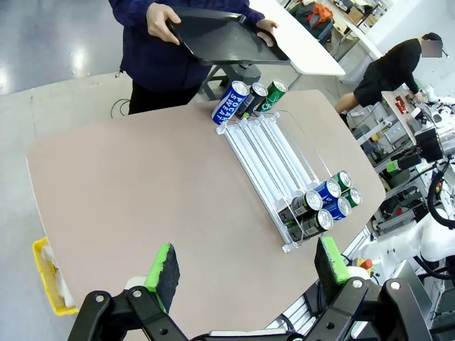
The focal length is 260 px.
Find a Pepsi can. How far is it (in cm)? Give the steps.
Pixel: (329, 190)
Edges: (323, 182), (335, 200)
Apparent size = √((335 - 323)² + (200 - 182)²) = 22 px
True size ≈ 5.3 cm
Distance from the camera = focal length × true size / apparent size = 260 × 5.3 / 22 = 62.6 cm
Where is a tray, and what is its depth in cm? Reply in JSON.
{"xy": [218, 37], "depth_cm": 65.8}
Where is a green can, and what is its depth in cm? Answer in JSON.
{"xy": [351, 195], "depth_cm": 62.9}
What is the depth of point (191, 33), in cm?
60.4
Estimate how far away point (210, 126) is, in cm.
70.2
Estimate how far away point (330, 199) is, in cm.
60.0
